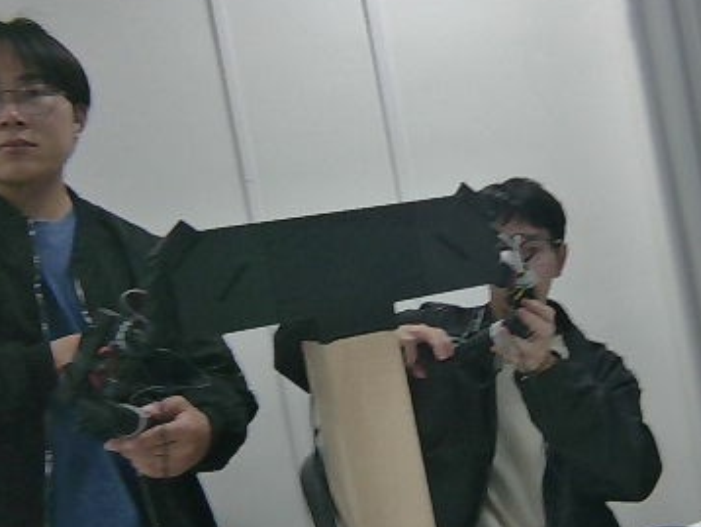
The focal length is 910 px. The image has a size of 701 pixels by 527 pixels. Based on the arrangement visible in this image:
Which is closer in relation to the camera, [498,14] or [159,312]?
[159,312]

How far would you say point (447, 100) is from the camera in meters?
2.642

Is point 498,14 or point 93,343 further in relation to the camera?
point 498,14

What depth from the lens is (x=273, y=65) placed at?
2494 mm

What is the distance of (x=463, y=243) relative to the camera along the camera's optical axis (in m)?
1.142

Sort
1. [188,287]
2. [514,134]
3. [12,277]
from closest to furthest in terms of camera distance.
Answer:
[188,287] < [12,277] < [514,134]

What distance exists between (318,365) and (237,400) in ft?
1.187

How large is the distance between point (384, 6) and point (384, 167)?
457mm

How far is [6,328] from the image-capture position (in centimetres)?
136.7

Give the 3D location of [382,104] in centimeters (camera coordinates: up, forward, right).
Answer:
(44.9, 258.8, 9.3)

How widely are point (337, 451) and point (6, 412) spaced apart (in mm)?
482

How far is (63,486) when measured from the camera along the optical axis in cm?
132.5

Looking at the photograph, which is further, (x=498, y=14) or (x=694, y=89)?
(x=498, y=14)

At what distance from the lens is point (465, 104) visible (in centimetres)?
265.7

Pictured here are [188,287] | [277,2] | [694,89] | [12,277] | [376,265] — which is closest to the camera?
[694,89]

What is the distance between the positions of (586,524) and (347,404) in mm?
498

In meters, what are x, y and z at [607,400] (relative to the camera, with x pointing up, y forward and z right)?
(-0.194, 1.259, 0.363)

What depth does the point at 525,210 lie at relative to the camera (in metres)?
1.477

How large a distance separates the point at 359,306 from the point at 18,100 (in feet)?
2.197

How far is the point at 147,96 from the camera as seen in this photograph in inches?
94.68

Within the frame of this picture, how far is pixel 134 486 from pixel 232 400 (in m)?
0.186

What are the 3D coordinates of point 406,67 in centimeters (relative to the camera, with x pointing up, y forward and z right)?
(56.0, 260.5, 16.0)

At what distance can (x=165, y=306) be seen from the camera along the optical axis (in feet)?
3.369
